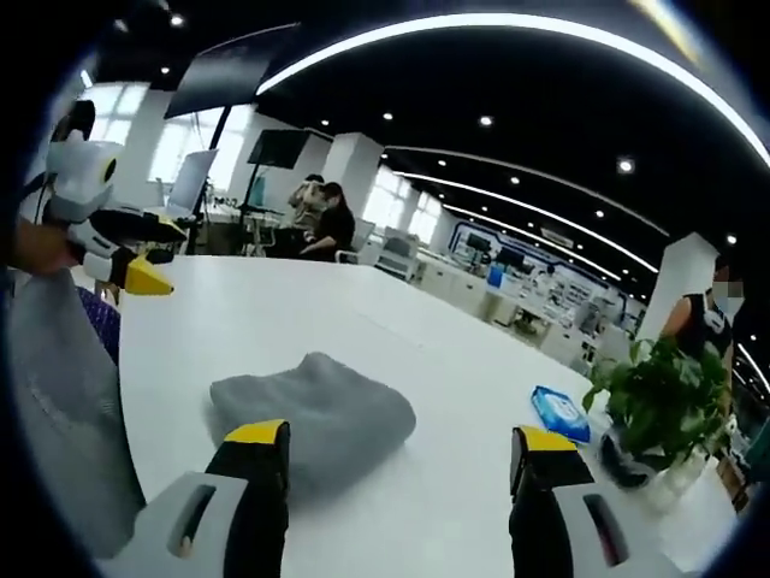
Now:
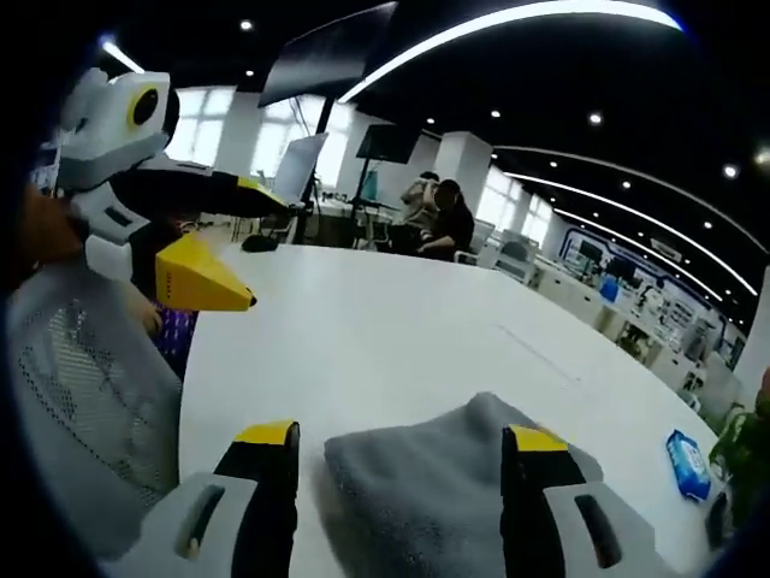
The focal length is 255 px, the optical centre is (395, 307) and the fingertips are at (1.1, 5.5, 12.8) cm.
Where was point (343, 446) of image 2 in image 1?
[221, 387]
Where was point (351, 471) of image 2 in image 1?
[225, 400]
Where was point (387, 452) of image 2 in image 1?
[246, 389]
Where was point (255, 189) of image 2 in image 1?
[169, 224]
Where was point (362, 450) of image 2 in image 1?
[232, 389]
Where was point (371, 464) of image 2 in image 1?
[237, 396]
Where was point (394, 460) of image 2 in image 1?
[250, 393]
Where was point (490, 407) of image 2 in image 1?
[318, 361]
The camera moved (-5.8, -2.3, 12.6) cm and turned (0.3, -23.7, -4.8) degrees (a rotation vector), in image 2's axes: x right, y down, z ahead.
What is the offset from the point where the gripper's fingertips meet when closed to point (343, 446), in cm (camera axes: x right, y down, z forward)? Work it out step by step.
In image 1: (221, 387)
Lens distortion: significant, but it mostly cancels in the depth
Without the rotation = (221, 387) rotated by (-0.3, 23.7, 4.8) degrees = (342, 367)
Parallax in y = 367 - 446 = -79 px
Pixels from centre = 367 - 307 = 60 px
Depth = (focal length * move down - pixels from centre * move ahead) / parallax = (255 * (-2.3) - 60 * 12.6) / (-79) = (-586.5 - 756) / (-79) = -1342.5 / (-79) = 17.0 cm
Right of the camera ~ -3.9 cm
Down from the camera ~ 10.5 cm
Offset = (right, down, depth) - fingertips = (-3.9, 10.5, 17.0) - (1.1, 5.5, 12.8) = (-5.0, 5.0, 4.2) cm
Would the fingertips close on that exact spot? no
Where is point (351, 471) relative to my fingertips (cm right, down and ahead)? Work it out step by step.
In image 1: (225, 400)
Lens distortion: significant, but it mostly cancels in the depth
Without the rotation = (225, 400) rotated by (-0.3, 23.7, 4.8) degrees = (344, 378)
Parallax in y = 378 - 471 = -93 px
Pixels from centre = 378 - 307 = 71 px
Depth = (focal length * move down - pixels from centre * move ahead) / parallax = (255 * (-2.3) - 71 * 12.6) / (-93) = (-586.5 - 894.6) / (-93) = -1481.1 / (-93) = 15.9 cm
Right of the camera ~ -3.2 cm
Down from the camera ~ 12.2 cm
Offset = (right, down, depth) - fingertips = (-3.2, 12.2, 15.9) - (1.1, 5.5, 12.8) = (-4.3, 6.7, 3.1) cm
Would the fingertips close on that exact spot? no
